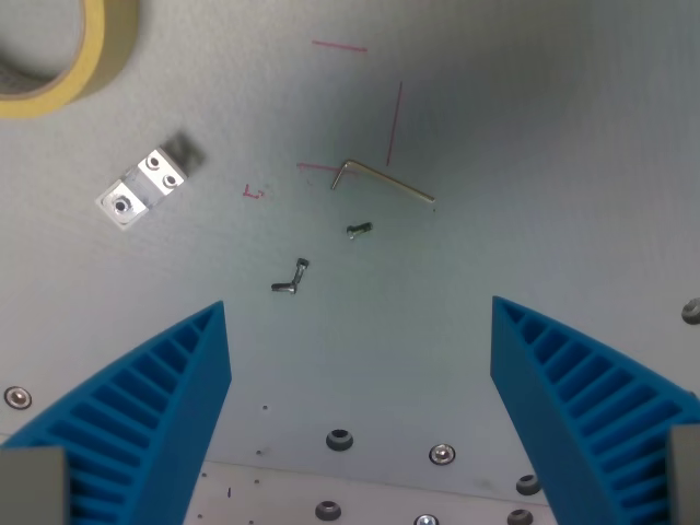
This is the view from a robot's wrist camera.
| the surface at (54, 175) camera distance | 29cm |
| deeper object, the surface at (463, 290) vs the surface at (656, 33) | the surface at (463, 290) |
| measured depth of the surface at (48, 256) | 31cm |
| depth to the surface at (539, 261) | 31cm |
| the surface at (308, 418) distance from viewpoint | 35cm |
| the surface at (469, 452) depth value | 36cm |
| straight-line distance the surface at (469, 452) to the surface at (539, 261) | 12cm |
| distance from the surface at (656, 33) to the surface at (308, 418) | 24cm |
